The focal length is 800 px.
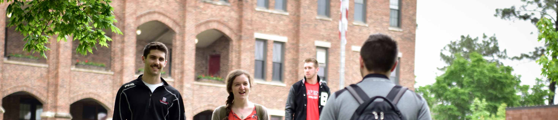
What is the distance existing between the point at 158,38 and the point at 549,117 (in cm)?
1845

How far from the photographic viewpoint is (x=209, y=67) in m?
35.4

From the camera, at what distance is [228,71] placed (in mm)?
33609

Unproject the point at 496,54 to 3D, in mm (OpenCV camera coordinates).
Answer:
(21126, -496, 77656)

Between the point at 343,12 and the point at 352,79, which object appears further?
the point at 352,79

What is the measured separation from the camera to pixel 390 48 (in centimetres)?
484

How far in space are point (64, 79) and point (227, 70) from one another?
719 cm

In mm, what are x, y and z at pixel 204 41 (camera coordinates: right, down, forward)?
(-3261, -815, 35042)

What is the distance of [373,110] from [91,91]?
26.6 metres

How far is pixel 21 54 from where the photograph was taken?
2912 cm

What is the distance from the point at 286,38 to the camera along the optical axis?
34.3 m

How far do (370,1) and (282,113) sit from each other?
679cm

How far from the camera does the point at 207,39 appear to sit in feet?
114

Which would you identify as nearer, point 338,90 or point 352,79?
point 338,90

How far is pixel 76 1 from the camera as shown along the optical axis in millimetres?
15966

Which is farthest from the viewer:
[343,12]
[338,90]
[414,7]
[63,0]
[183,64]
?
[414,7]

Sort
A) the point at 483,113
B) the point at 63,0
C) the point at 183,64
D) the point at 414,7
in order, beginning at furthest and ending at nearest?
the point at 483,113 → the point at 414,7 → the point at 183,64 → the point at 63,0

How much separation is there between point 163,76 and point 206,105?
2284 millimetres

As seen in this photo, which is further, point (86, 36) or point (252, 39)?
point (252, 39)

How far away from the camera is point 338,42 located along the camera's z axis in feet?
117

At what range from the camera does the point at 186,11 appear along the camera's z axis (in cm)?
3189

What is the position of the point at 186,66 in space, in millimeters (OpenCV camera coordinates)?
(-3733, 253, 32286)

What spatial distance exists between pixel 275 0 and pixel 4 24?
11348mm
